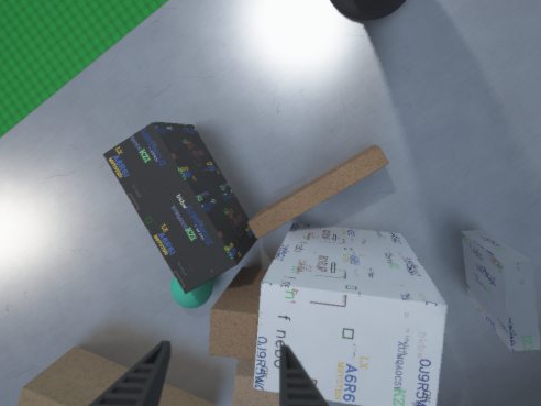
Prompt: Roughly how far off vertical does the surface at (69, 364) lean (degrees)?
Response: 0

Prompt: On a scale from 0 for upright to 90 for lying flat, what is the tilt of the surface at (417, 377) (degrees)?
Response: 90

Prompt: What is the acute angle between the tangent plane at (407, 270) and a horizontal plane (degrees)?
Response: 90

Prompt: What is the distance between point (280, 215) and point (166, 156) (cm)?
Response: 11

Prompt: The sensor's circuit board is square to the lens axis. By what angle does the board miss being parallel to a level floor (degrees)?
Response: 12

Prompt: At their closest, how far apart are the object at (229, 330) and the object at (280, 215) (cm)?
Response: 4

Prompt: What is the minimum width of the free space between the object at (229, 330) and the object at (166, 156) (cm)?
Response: 2

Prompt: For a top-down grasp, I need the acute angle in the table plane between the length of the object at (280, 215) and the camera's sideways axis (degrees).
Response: 31

